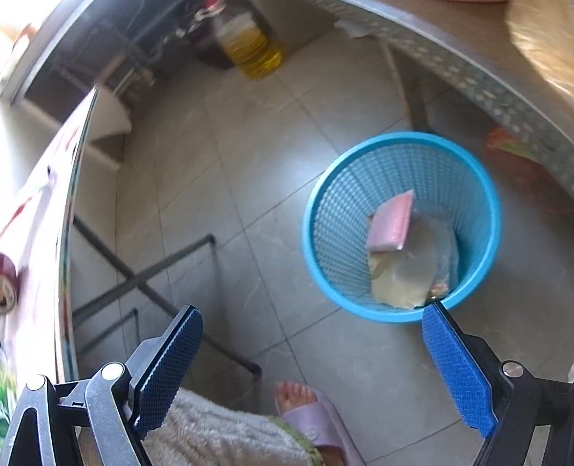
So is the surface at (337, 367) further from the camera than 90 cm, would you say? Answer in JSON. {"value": false}
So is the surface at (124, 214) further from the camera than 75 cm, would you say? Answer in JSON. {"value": true}
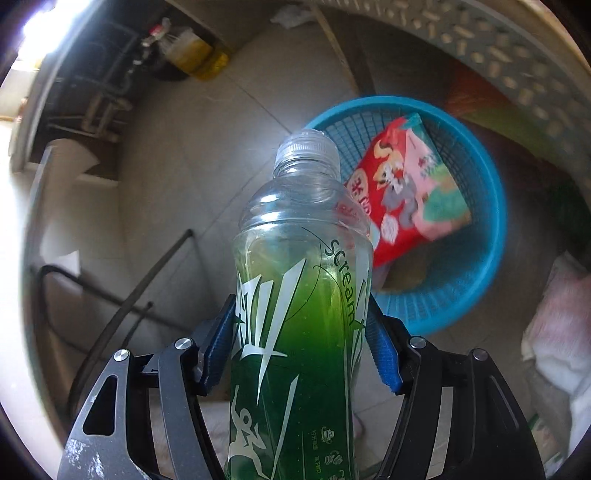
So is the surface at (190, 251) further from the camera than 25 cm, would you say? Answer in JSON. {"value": true}
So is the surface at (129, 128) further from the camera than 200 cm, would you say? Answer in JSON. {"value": false}
